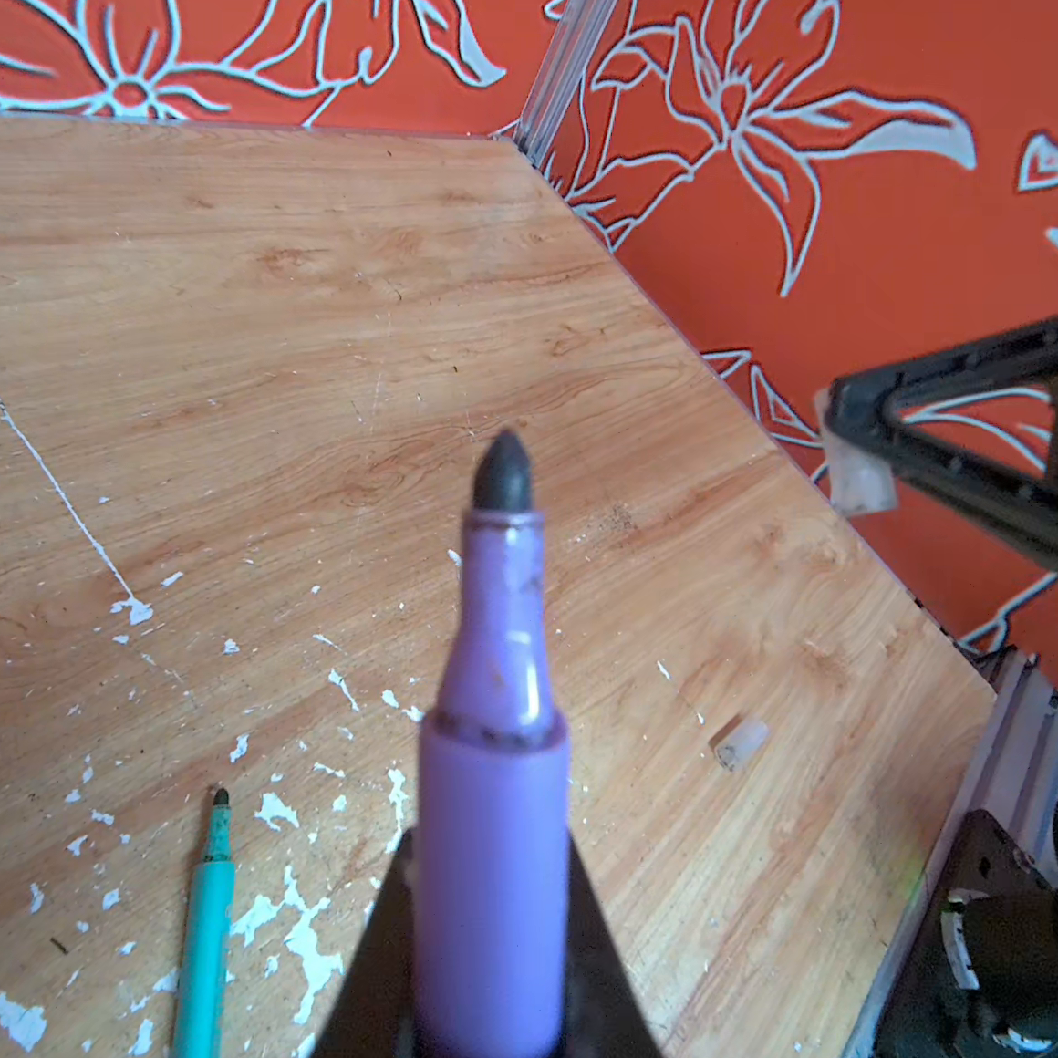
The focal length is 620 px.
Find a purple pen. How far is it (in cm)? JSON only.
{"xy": [494, 797], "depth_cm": 5.5}
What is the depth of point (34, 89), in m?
0.449
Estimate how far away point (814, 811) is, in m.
0.373
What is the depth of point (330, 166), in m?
0.543
